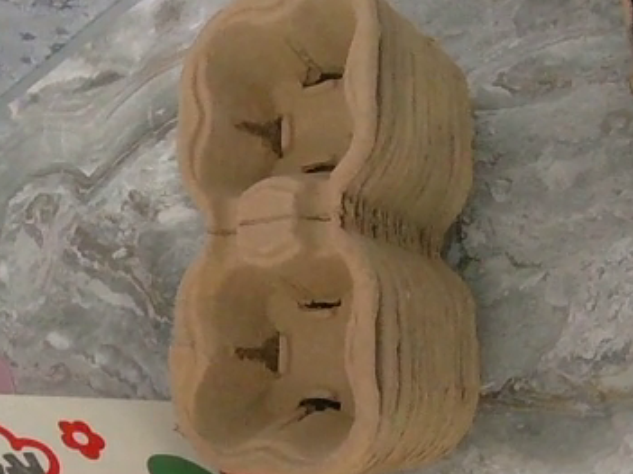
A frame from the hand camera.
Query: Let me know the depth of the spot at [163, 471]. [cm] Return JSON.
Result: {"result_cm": 30.3}
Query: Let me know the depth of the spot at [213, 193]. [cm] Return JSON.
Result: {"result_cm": 32.3}
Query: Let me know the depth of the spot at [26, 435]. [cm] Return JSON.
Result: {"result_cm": 26.1}
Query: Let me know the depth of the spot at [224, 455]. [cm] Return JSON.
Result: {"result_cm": 29.0}
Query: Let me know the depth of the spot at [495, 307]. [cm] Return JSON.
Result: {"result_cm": 37.8}
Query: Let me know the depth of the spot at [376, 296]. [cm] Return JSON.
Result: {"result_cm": 26.3}
